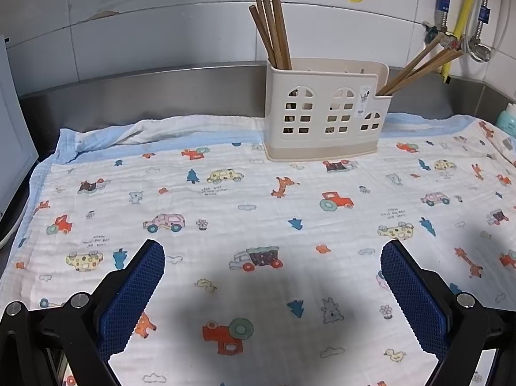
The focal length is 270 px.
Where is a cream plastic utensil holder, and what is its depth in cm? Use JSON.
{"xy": [325, 110], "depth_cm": 36.7}
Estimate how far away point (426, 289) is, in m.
0.069
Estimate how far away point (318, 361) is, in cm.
18.6
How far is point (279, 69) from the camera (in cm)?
32.3
